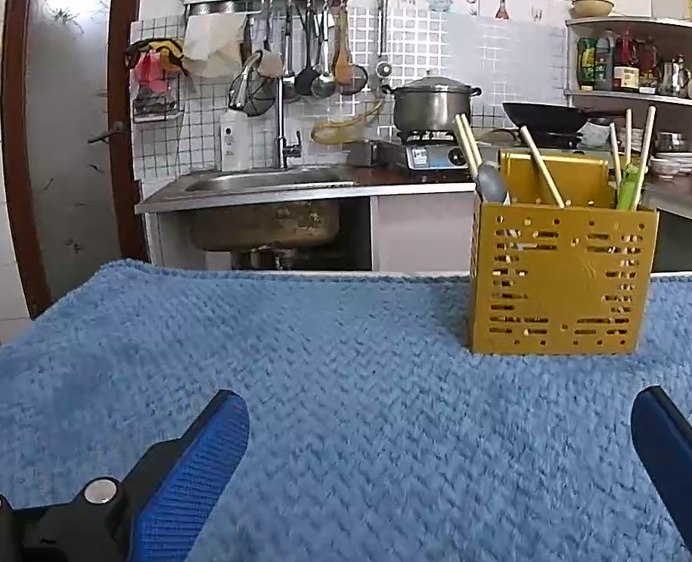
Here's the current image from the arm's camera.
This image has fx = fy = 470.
Question: Need the closer of the blue knitted towel located at [361, 462] and the yellow perforated utensil holder located at [562, 280] to the camera. Answer in a sentence.
Answer: In this photo, of the blue knitted towel located at [361, 462] and the yellow perforated utensil holder located at [562, 280], the one closer to the camera is the blue knitted towel.

Question: Distance of pixel [671, 375] from the lens (metres)? Roughly is fine. Answer in a sentence.
Answer: Seen from the camera, pixel [671, 375] lies at a depth of 0.31 m.

Question: The green utensil located at [629, 190] vs the door located at [66, 106]: is the first one farther from the camera? Write 1 for yes and 0 for no.
Answer: 0

Question: I need to know which is nearer the camera, the grey spoon located at [492, 181] or the black wok located at [543, 114]. Answer in a sentence.
Answer: In the depth comparison of the grey spoon located at [492, 181] and the black wok located at [543, 114], the closer one is the grey spoon.

